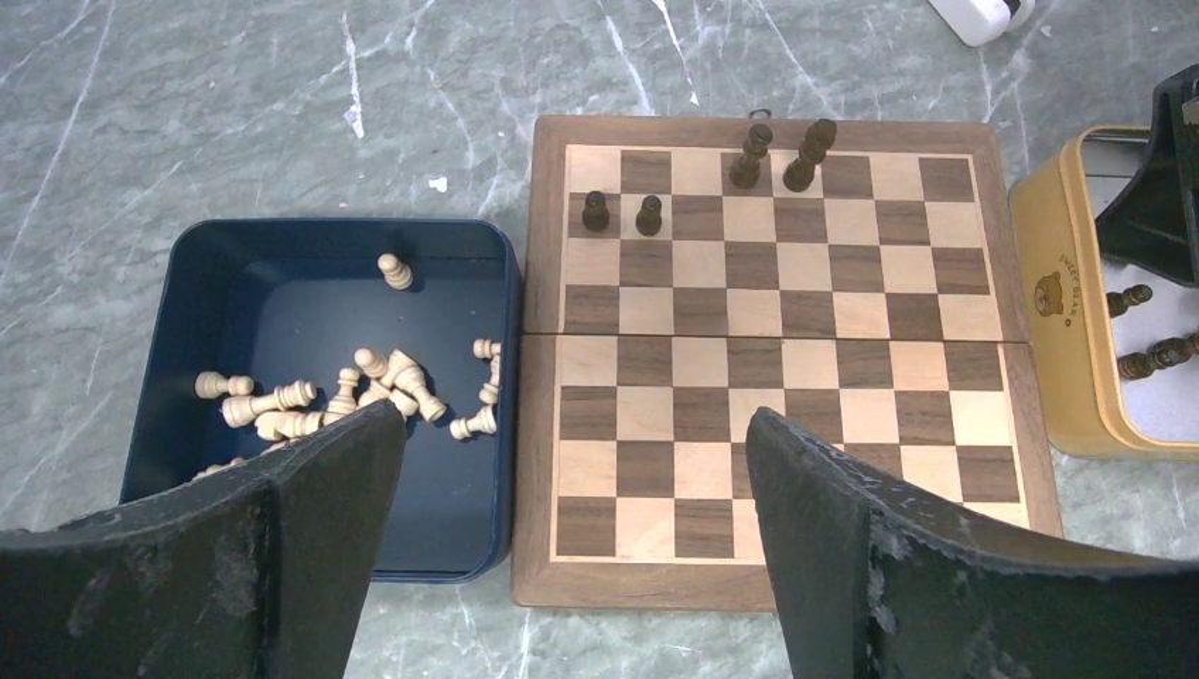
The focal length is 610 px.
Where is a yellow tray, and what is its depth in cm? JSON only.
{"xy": [1088, 423], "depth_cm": 32.3}
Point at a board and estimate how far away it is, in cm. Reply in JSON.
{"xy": [822, 303], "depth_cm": 34.9}
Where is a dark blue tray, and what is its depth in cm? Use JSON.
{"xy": [280, 300], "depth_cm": 37.4}
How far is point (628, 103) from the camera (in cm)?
41.4
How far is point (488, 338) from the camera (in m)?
0.367
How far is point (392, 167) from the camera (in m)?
0.401
